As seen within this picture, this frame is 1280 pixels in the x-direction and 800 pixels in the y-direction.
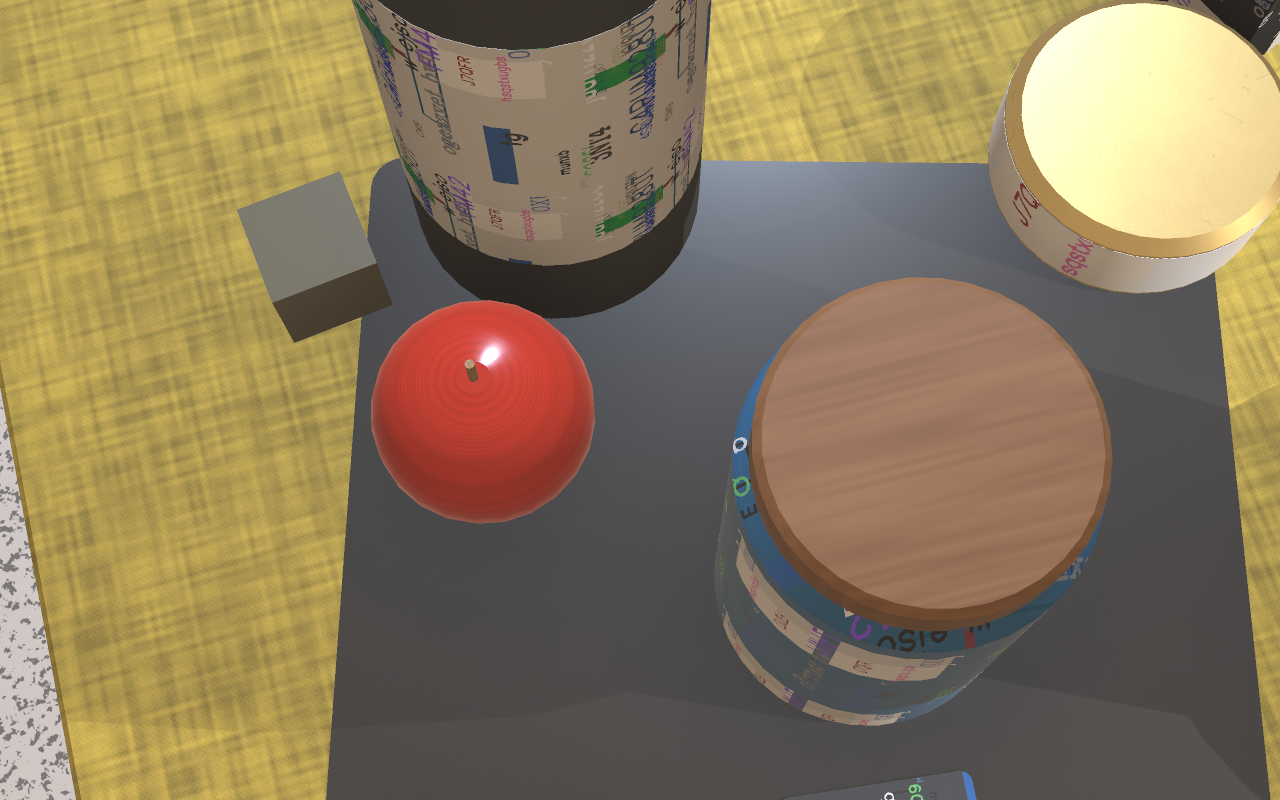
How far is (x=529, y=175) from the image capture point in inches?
16.41

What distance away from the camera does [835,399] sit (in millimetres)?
357

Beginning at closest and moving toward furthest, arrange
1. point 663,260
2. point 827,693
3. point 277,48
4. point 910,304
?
point 910,304 < point 827,693 < point 663,260 < point 277,48

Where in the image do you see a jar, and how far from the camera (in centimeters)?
(906, 497), 35.0 centimeters

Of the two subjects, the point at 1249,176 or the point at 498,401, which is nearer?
the point at 498,401

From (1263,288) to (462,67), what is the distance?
0.270 m

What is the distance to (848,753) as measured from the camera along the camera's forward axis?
46.5 cm

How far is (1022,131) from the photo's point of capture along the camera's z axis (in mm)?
488

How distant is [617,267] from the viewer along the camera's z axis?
0.482 metres

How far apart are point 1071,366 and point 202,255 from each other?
27.8 centimetres

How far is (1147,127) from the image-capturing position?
0.488 meters

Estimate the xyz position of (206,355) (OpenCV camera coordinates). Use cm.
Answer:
(-13.0, -1.3, 50.4)

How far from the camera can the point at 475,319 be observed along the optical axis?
45.1 cm

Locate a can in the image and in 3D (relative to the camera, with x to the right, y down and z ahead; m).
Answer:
(1137,146), at (0.144, -0.073, 0.486)

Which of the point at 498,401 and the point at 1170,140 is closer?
the point at 498,401

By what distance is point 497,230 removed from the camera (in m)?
0.452

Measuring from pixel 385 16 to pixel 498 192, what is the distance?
0.070m

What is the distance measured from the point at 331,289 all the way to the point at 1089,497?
0.760ft

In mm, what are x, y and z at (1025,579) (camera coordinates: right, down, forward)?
(79, 37, 344)
